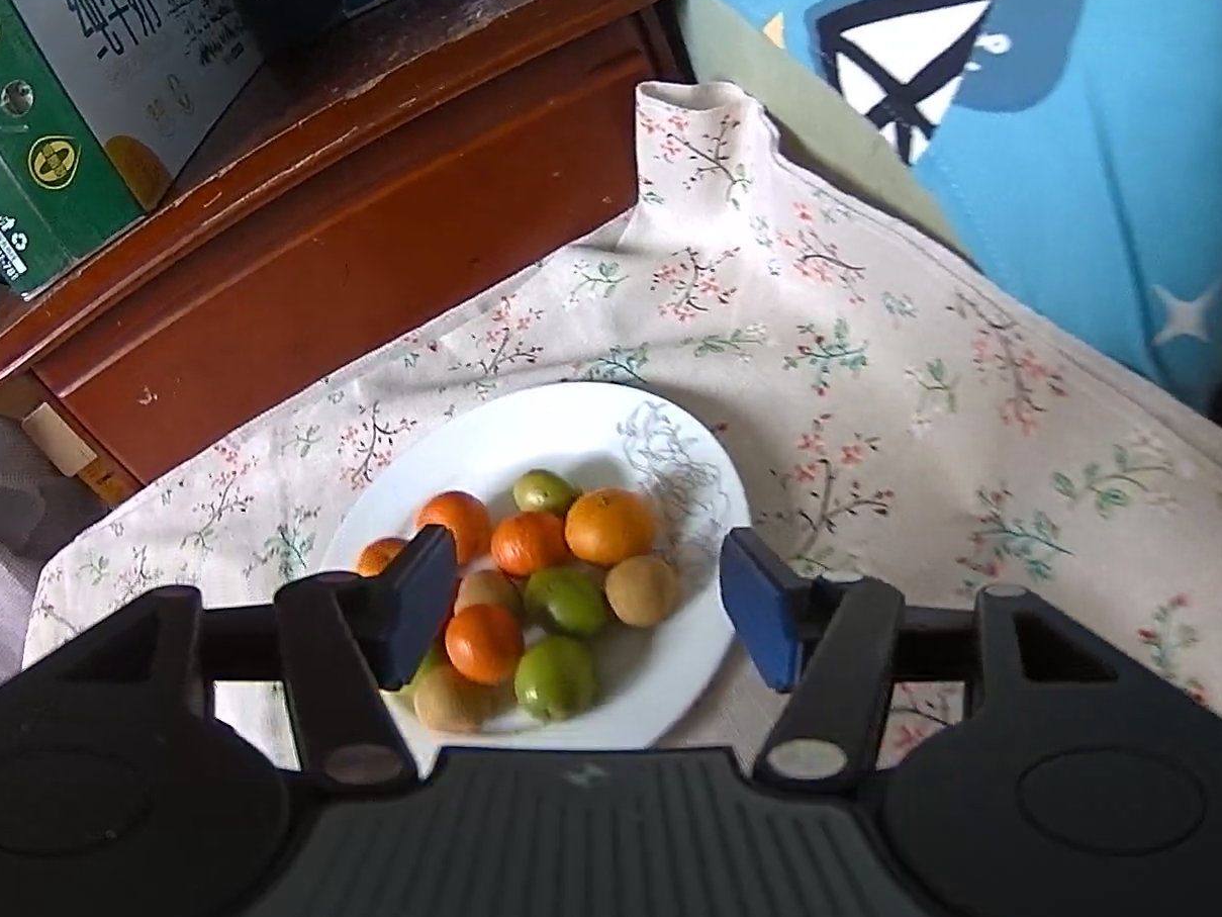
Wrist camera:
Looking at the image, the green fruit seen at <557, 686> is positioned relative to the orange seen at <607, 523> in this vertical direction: down.
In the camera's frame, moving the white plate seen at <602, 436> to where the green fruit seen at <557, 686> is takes 1.8 cm to the left, 8.0 cm down and 10.1 cm back.
